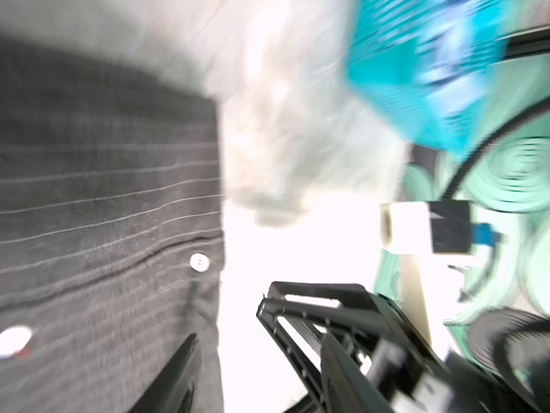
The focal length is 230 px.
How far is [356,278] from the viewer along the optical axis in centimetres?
49.5

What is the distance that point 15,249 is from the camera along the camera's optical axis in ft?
0.426

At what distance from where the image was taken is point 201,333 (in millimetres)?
237

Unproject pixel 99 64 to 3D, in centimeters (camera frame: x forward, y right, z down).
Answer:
(14.5, -11.5, -8.6)

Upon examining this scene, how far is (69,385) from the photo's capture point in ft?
0.527

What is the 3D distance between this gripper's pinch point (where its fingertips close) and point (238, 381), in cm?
26.0

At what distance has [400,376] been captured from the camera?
0.127 metres

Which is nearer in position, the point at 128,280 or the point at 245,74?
the point at 128,280

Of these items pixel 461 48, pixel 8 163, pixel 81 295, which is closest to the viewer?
pixel 8 163

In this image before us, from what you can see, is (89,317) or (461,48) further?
(461,48)

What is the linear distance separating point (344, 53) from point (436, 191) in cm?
40.6

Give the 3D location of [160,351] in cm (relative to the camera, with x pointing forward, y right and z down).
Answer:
(20.8, -10.8, 12.8)

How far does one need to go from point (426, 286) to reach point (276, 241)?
175 mm

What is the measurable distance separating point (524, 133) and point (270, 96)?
0.552 meters

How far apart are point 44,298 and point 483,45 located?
680 millimetres

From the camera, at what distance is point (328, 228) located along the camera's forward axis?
14.92 inches

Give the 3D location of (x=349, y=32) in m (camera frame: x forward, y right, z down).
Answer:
(0.321, 0.098, -0.217)

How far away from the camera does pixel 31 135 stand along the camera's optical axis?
128 mm

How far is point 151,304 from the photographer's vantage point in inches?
7.63

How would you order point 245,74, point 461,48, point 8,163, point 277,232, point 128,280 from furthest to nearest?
point 461,48 > point 277,232 > point 245,74 > point 128,280 > point 8,163

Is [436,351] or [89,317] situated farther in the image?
[89,317]

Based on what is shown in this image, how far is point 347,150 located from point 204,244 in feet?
0.875

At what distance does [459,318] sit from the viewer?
1.725 ft

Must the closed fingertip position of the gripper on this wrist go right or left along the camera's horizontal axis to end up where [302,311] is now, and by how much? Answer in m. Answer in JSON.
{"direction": "right", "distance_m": 0.025}

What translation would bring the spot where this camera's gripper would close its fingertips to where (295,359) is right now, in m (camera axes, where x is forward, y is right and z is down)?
(0.064, 0.020, 0.044)

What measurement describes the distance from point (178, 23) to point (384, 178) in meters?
0.448

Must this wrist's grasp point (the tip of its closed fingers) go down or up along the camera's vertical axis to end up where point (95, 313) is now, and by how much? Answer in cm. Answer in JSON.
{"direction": "down", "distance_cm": 2.3}
